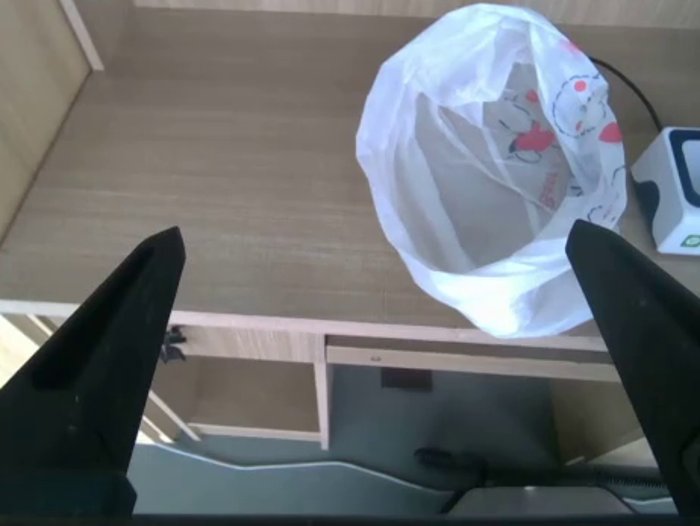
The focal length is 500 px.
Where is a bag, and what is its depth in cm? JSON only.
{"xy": [490, 147], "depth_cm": 55.1}
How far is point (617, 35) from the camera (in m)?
0.67
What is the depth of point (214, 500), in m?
1.01
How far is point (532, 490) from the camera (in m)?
1.02
